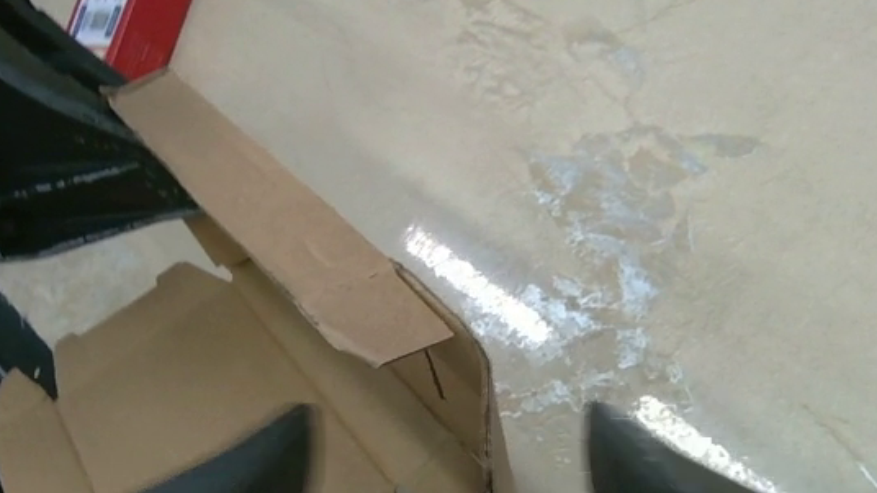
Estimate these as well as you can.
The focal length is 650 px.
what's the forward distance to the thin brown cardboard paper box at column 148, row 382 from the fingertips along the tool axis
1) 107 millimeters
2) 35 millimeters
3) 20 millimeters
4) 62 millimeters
4

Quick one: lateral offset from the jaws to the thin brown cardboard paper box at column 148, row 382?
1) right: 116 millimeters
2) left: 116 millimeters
2

